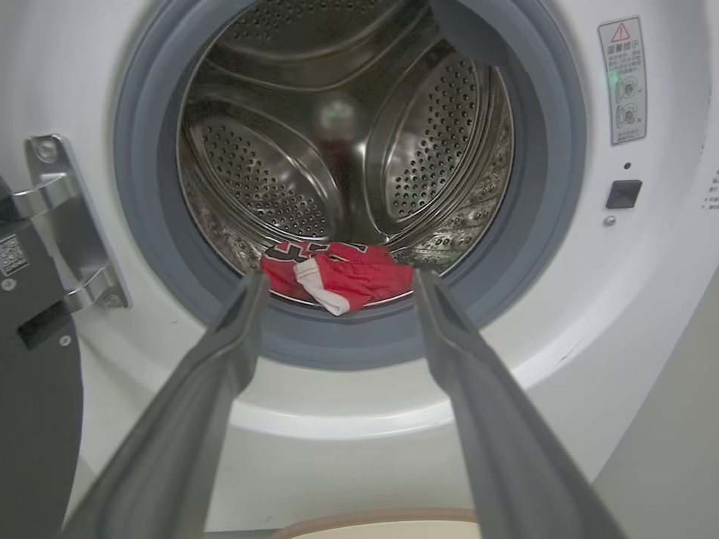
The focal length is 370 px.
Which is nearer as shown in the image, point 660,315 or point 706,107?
point 706,107

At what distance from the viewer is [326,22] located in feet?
1.73

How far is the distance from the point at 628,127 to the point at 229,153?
575mm

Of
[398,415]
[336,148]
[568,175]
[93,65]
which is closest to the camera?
[93,65]

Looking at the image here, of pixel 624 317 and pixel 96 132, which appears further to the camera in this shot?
pixel 624 317

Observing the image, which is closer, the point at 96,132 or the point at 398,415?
the point at 96,132

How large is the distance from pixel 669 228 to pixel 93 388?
1.687ft

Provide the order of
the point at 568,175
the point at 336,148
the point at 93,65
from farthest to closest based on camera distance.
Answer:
the point at 336,148
the point at 568,175
the point at 93,65

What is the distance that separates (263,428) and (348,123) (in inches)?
18.85

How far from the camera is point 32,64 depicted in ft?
0.70

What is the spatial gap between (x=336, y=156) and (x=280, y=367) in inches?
15.87

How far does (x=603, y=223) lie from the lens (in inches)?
11.92

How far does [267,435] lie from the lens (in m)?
0.39

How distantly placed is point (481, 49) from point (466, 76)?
1.241 ft

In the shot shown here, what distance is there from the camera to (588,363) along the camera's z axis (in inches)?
14.14

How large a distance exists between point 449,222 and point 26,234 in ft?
1.92

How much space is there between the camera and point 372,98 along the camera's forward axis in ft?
1.96

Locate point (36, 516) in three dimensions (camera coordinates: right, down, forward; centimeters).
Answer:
(-22.8, 17.5, 24.6)

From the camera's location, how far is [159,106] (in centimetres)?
23.4

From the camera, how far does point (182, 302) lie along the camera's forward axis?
1.036ft

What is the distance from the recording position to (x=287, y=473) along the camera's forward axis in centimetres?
43.0

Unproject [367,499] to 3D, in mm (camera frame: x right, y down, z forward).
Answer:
(10, 294, 474)

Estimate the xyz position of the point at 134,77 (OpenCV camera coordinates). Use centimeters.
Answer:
(-14.2, -12.2, 22.3)
